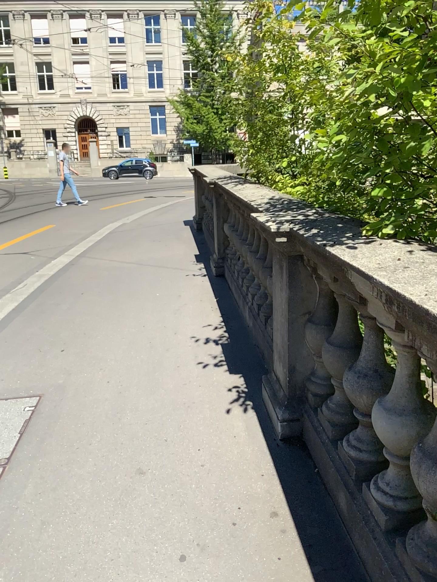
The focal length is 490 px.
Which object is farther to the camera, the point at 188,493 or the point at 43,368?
the point at 43,368

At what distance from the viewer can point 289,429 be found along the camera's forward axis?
233 centimetres

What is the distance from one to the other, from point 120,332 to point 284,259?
2.01 meters

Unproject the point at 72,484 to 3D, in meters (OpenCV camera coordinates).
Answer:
(-0.64, 0.86, 2.13)

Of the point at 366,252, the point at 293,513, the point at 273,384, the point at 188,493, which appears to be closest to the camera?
the point at 366,252

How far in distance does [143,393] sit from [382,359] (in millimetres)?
1609

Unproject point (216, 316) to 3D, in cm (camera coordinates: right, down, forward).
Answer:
(-3, 23, 426)

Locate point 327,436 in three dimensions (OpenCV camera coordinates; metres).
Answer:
(0.45, 0.62, 2.04)

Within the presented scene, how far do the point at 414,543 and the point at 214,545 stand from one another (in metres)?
0.72

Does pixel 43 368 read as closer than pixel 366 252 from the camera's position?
No

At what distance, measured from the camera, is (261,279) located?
3.34 metres

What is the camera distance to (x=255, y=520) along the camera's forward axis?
1.87 metres

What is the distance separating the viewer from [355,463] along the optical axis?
1.79m

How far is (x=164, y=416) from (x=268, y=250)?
3.51 feet

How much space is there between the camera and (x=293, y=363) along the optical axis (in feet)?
7.81

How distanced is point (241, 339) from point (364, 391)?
6.67 ft

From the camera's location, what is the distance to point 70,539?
1.83 meters

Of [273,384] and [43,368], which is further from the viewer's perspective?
[43,368]

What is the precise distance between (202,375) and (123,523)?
132 cm

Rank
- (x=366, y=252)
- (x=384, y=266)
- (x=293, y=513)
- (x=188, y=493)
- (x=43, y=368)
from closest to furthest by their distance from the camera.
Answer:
(x=384, y=266) < (x=366, y=252) < (x=293, y=513) < (x=188, y=493) < (x=43, y=368)

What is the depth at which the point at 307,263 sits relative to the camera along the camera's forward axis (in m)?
2.22

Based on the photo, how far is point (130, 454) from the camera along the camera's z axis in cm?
231

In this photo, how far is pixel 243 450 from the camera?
2.31m
